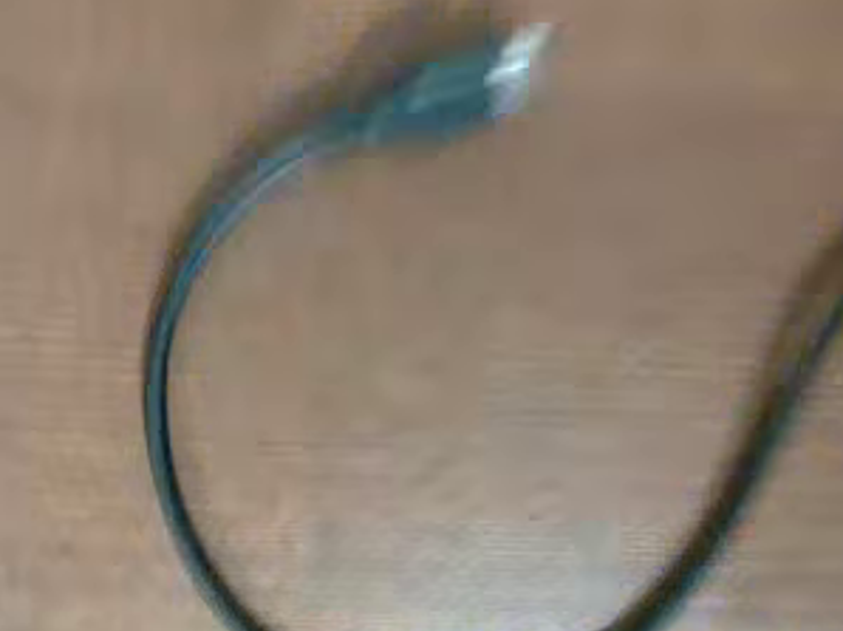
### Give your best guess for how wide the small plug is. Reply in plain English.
To grasp the small plug, the gripper must open about 1.9cm.

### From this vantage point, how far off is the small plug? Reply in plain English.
The small plug is at a depth of 22.7cm.

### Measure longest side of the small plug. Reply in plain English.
Lengthwise, the small plug comes in at around 4.6cm.

